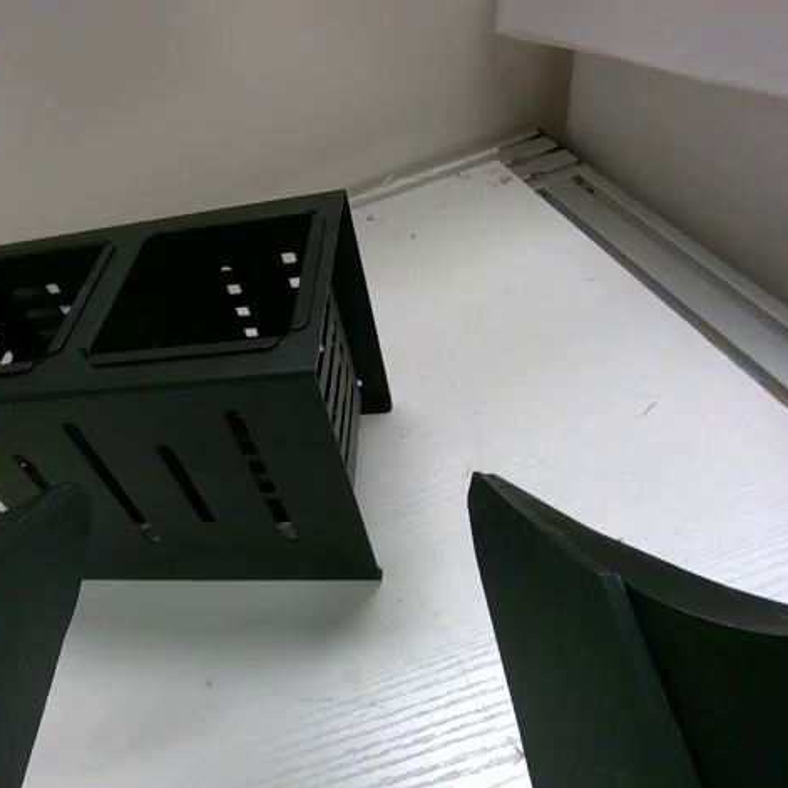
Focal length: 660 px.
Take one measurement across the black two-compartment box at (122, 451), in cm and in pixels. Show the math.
True span ≈ 16.5 cm
Endpoints: (88, 231), (143, 578)
Apparent span = √((143 - 88)² + (578 - 231)²) = 351 px
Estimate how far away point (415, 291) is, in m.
0.424
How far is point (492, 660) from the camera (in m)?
0.256
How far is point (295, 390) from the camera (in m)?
0.212
